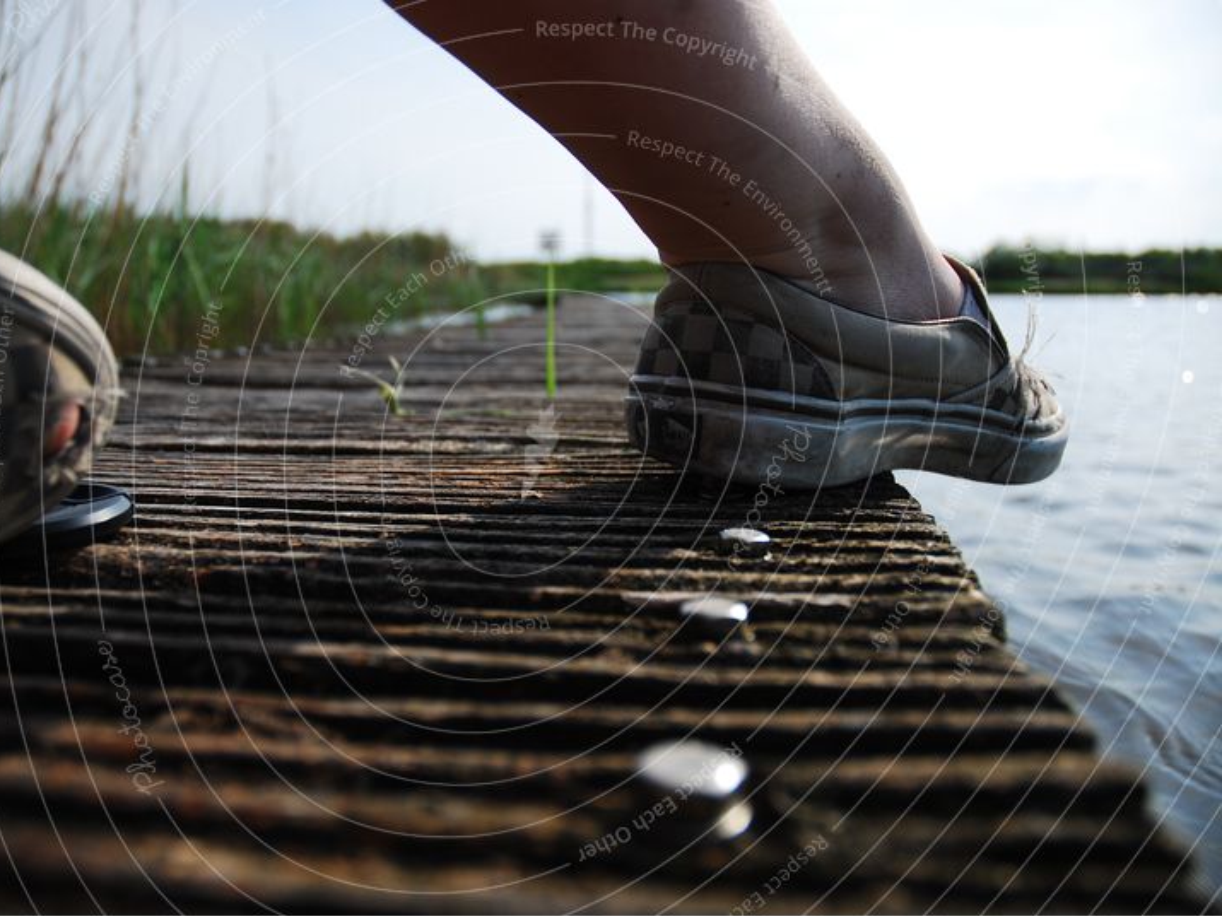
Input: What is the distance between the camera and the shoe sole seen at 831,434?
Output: about 678 mm
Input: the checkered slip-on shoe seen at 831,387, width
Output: about 97 mm
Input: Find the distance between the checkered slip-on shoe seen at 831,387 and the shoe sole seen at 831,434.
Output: about 26 mm
